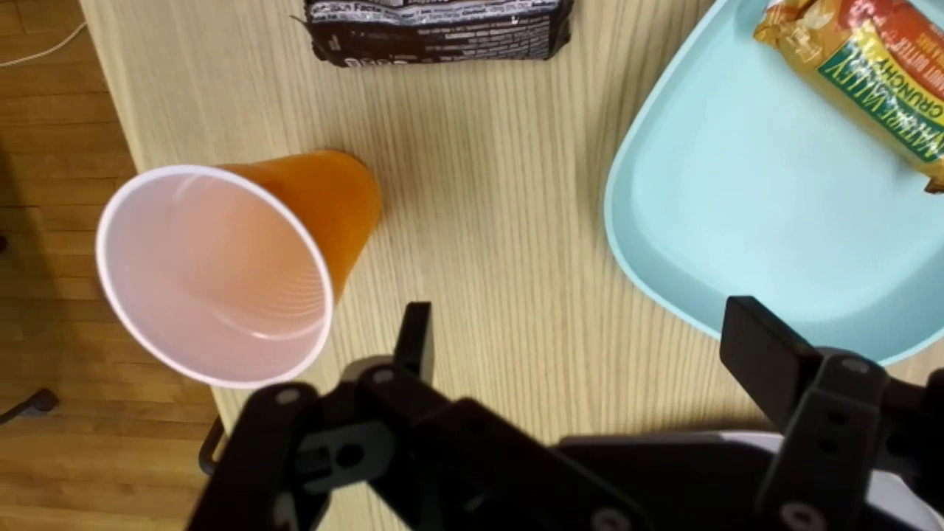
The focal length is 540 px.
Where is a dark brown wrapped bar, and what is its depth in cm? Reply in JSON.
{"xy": [442, 33], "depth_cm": 23.9}
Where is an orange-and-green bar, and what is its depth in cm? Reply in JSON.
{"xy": [885, 88], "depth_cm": 23.2}
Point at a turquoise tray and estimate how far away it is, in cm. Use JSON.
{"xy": [738, 206], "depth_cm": 28.0}
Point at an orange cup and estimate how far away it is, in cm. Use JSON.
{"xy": [342, 206], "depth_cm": 24.2}
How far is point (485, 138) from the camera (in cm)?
28.4
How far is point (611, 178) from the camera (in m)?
0.26
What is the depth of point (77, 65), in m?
1.15
